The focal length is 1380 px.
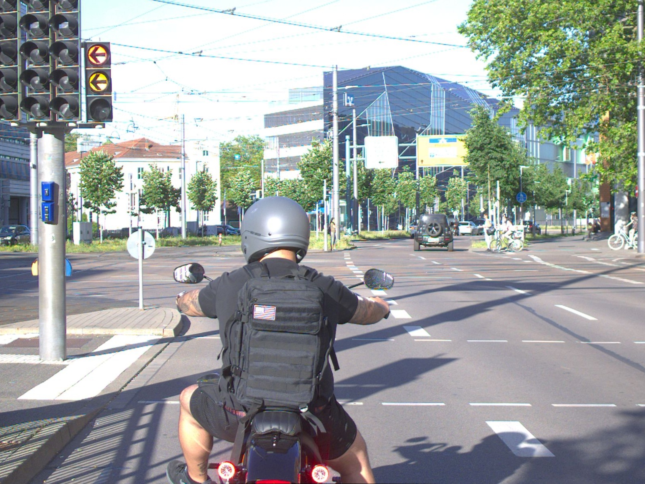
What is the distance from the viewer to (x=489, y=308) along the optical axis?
22.7 metres

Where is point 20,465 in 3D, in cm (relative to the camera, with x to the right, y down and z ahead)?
(-171, 126, 782)

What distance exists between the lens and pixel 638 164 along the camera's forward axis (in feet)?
217

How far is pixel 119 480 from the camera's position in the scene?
7.98 meters

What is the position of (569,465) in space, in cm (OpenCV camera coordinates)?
(154, 139, 865)

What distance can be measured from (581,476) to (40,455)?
3217 mm

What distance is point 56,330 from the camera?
17.1 meters

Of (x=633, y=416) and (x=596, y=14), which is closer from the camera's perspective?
(x=633, y=416)

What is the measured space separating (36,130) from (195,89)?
32.2 metres

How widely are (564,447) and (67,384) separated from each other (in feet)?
16.3

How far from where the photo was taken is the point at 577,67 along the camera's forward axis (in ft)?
206

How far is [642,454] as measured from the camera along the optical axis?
9.17m

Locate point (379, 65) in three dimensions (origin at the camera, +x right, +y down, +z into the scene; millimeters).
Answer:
(1513, -4606, 36249)

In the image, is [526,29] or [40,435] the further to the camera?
[526,29]

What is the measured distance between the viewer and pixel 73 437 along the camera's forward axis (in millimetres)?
9051

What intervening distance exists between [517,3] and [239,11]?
40761 millimetres

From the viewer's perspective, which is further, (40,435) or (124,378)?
(124,378)

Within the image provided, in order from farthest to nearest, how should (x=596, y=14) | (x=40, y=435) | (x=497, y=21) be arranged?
(x=497, y=21) → (x=596, y=14) → (x=40, y=435)

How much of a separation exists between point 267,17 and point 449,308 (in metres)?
8.26

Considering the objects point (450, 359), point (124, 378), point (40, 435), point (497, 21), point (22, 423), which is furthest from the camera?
point (497, 21)

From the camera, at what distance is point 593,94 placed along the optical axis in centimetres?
6962

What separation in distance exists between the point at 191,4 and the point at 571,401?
20825 millimetres

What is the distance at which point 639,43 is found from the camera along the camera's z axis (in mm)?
60119
